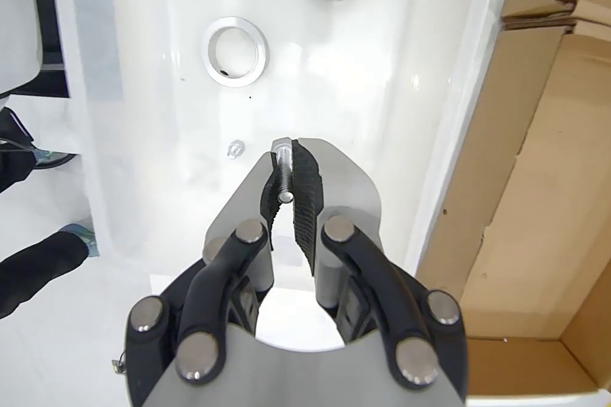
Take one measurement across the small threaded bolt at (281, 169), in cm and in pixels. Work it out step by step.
True size ≈ 2.8 cm
Edge pixels: (281, 138), (283, 202)
Size in pixels = sqrt((283 - 281)^2 + (202 - 138)^2) = 64 px
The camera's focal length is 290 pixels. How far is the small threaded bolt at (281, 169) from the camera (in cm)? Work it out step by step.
Distance from the camera = focal length * true size / size in pixels = 290 * 2.8 / 64 = 12.7 cm
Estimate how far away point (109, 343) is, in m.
1.334
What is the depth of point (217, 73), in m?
0.218
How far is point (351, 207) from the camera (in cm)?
9.7
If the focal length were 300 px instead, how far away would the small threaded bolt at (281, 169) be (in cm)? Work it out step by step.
Distance from the camera = focal length * true size / size in pixels = 300 * 2.8 / 64 = 13.1 cm
